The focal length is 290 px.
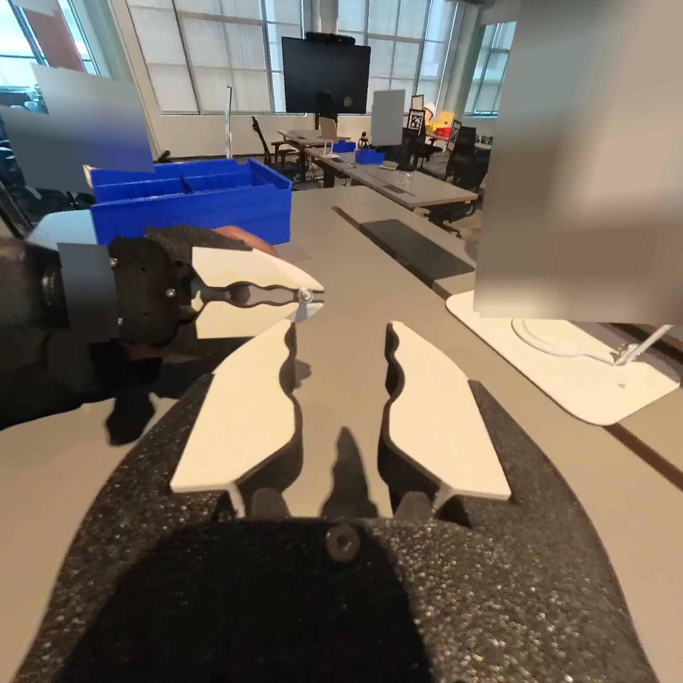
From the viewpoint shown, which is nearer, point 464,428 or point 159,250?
point 464,428

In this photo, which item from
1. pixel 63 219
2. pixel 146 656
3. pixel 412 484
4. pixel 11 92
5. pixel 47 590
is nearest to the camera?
pixel 146 656

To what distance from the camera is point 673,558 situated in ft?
0.635

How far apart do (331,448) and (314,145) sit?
4.503 meters

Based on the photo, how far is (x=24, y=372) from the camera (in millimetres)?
228

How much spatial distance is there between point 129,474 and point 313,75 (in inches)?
241.06

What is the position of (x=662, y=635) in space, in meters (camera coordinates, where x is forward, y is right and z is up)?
(0.166, 0.186, -0.170)

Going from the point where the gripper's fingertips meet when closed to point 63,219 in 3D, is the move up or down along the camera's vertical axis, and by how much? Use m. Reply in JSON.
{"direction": "up", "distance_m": 0.235}

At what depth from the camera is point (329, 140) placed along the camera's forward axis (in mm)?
3394

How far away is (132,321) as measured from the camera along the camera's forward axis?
195 mm

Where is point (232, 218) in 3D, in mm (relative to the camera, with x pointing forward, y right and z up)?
(458, -174, 196)

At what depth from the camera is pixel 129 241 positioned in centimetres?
18.9

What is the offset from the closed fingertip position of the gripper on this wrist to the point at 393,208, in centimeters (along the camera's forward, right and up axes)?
(56.3, 13.0, 31.7)

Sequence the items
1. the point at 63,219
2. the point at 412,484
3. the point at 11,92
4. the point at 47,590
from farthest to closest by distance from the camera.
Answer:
the point at 11,92, the point at 63,219, the point at 47,590, the point at 412,484

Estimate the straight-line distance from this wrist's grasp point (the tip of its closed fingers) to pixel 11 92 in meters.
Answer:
6.250

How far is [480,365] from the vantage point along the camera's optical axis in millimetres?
322

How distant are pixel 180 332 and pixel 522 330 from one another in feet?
1.220

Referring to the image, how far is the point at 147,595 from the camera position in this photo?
0.042m

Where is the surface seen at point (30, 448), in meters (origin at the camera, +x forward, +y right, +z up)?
(0.231, -0.252, -0.087)

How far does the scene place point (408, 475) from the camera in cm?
6.8

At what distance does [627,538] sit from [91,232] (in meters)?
0.829

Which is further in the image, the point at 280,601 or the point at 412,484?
the point at 412,484

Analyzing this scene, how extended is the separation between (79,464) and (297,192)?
741 millimetres

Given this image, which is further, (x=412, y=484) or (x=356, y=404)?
(x=356, y=404)

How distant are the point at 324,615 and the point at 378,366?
0.277 metres

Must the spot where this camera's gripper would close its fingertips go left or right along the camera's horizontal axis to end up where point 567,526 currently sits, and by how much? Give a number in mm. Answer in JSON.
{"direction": "right", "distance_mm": 44}

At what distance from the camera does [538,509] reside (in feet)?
0.188
